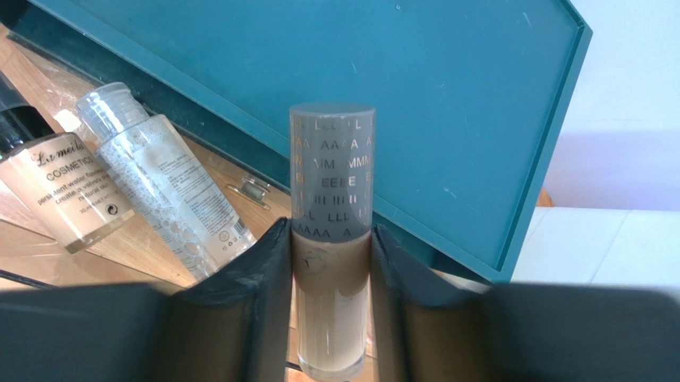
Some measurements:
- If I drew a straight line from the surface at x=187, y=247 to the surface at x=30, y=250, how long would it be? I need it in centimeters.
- 15.9 centimeters.
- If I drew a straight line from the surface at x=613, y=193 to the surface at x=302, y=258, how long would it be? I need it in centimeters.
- 54.0 centimeters.
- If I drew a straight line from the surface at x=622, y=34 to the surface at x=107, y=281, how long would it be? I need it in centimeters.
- 52.9 centimeters.
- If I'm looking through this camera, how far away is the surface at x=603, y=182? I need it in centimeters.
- 47.6 centimeters.
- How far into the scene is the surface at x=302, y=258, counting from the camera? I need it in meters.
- 0.120 meters.
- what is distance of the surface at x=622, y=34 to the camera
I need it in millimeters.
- 344 millimeters.
